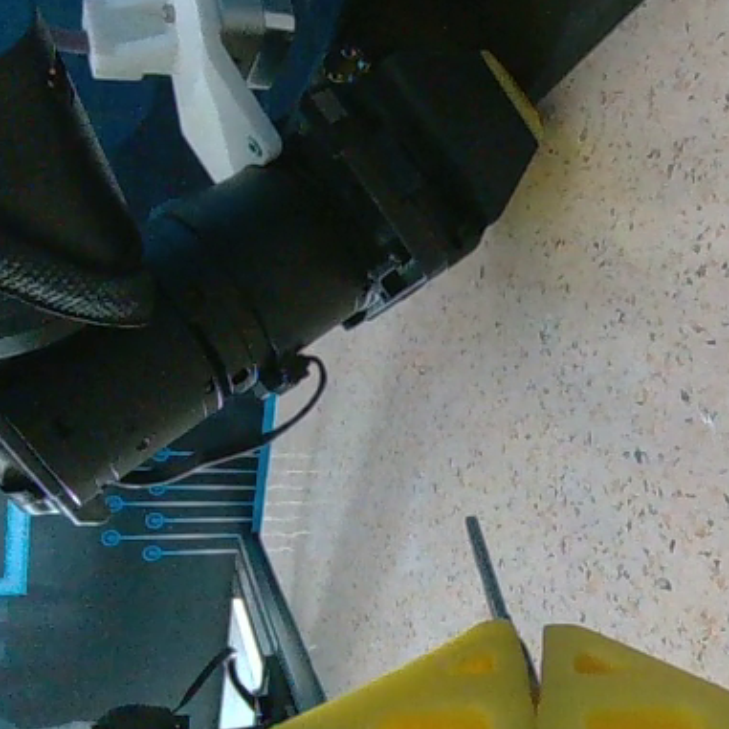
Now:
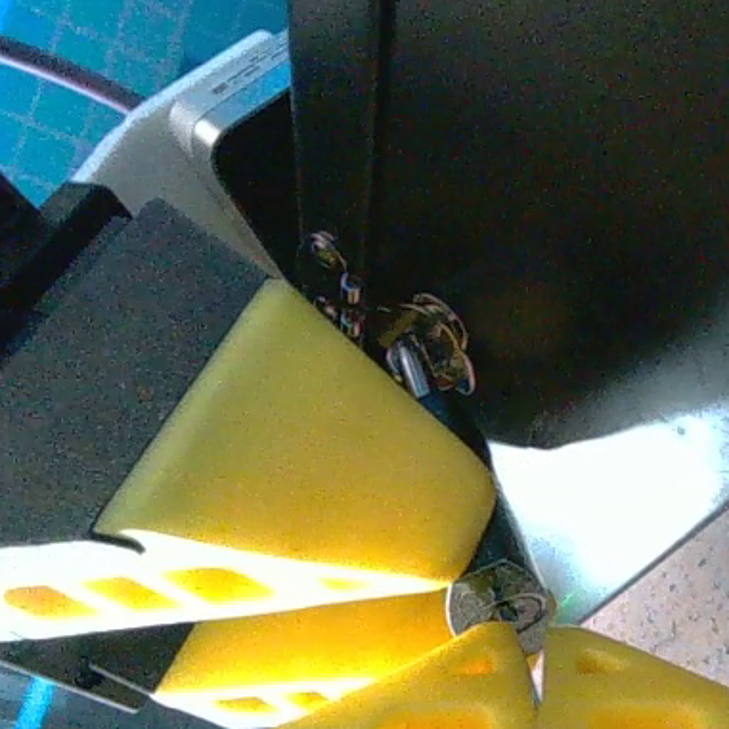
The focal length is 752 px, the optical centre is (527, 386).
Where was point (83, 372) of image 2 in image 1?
out of view
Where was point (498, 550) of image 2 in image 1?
moved
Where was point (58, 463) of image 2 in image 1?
out of view
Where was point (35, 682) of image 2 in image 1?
out of view
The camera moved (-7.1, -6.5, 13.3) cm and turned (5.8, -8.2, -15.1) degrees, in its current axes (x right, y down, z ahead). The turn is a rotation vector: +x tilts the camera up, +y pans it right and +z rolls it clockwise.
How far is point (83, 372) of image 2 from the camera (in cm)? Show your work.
In image 1: out of view, so can't triangulate
Depth ≈ 8.9 cm
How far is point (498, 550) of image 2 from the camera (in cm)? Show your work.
In image 1: it moved, so can't triangulate
Depth ≈ 9.6 cm
